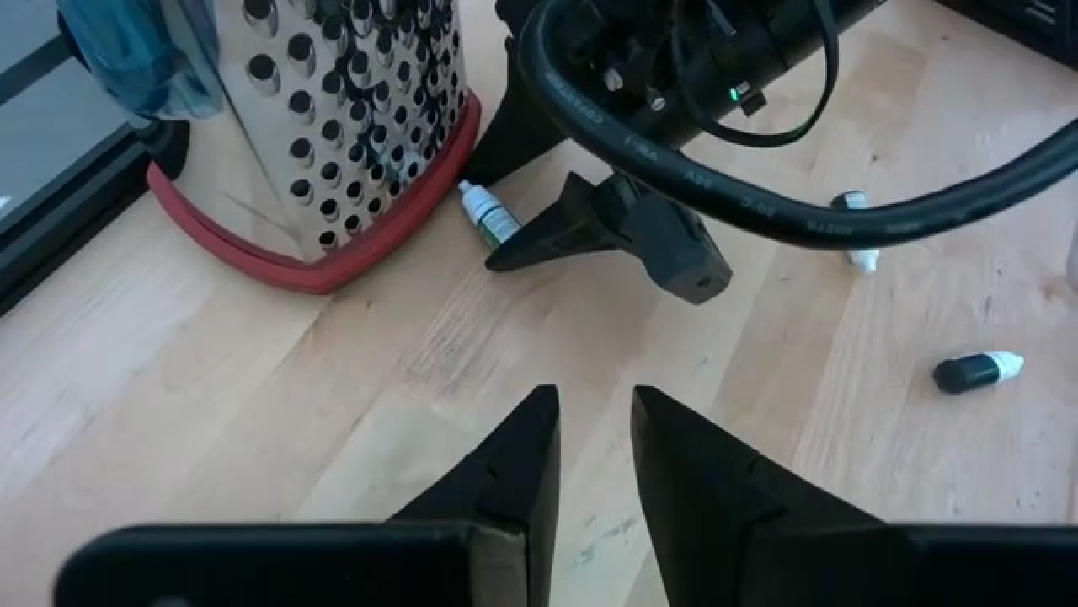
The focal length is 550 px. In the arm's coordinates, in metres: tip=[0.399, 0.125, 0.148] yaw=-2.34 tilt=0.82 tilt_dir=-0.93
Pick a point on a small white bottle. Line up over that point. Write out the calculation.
Small white bottle: at (492, 218)
Where the gripper would land: (511, 499)
Gap right in the image ≈ -0.015 m
Gap up in the image ≈ 0.135 m
Image right, in the arm's axes = (cos(yaw), sin(yaw)) = (cos(-2.34), sin(-2.34)) = (-0.696, -0.718)
Image up, in the arm's axes = (-sin(yaw), cos(yaw)) = (0.718, -0.696)
Move = gap right × image right + gap up × image up = -0.015 × (-0.696, -0.718) + 0.135 × (0.718, -0.696) = (0.107, -0.083) m
New position = tip + move = (0.399, 0.125) + (0.107, -0.083) = (0.506, 0.042) m
Distance to move = √(0.107² + (-0.083)²) = 0.135 m
Lined up already (within 0.02 m)? 0.135 ≥ 0.02, so no
